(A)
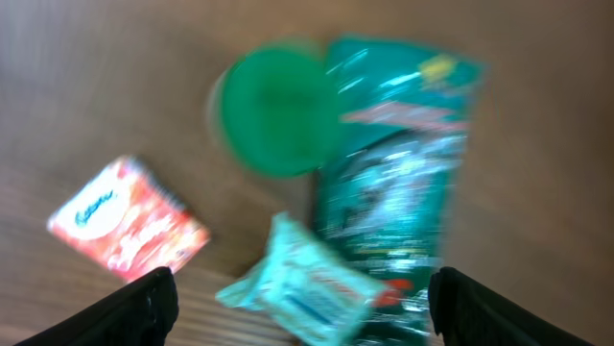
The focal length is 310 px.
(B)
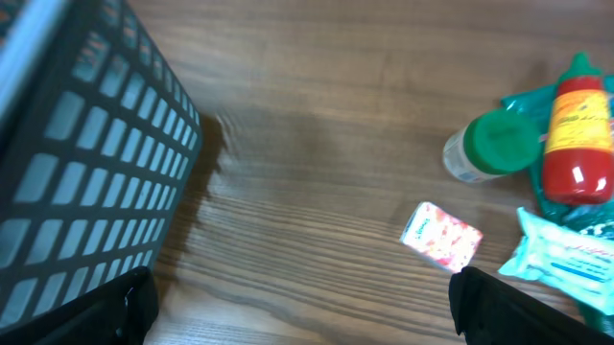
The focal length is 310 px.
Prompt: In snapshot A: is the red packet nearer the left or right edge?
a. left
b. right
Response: a

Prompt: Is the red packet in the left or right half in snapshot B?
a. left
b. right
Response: b

